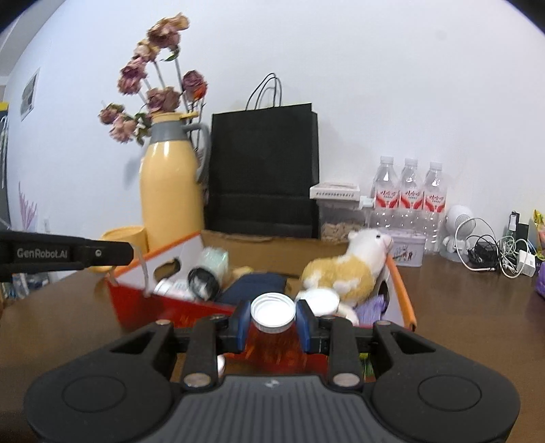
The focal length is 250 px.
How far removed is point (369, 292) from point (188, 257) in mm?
293

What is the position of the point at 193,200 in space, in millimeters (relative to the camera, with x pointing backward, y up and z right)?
(-499, 92, -163)

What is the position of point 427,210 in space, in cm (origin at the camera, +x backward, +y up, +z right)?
(-50.9, 8.2, 36.1)

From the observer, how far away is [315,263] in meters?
0.344

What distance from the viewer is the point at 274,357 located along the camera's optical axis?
21.3cm

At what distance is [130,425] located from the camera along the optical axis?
35 mm

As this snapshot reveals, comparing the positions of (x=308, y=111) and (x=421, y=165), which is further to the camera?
(x=421, y=165)

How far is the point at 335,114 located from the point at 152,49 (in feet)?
1.622

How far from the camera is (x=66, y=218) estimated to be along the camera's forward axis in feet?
3.295

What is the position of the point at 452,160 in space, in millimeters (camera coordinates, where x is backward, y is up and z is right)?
(-495, 214, 451)

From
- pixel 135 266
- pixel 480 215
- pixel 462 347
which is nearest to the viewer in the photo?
pixel 462 347

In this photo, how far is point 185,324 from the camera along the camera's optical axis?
0.753 feet

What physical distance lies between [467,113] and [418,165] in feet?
0.722

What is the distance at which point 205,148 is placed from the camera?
459 mm

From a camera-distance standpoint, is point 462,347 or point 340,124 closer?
point 462,347

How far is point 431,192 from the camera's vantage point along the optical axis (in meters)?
0.500

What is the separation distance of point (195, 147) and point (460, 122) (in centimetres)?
68.3

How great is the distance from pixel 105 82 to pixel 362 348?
121.6 centimetres

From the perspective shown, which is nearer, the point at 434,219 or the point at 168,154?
the point at 168,154

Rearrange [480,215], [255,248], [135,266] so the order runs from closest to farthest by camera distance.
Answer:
1. [135,266]
2. [255,248]
3. [480,215]

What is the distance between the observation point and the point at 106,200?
0.866 metres

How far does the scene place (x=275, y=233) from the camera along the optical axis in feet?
1.858

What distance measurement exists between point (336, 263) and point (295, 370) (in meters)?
0.151
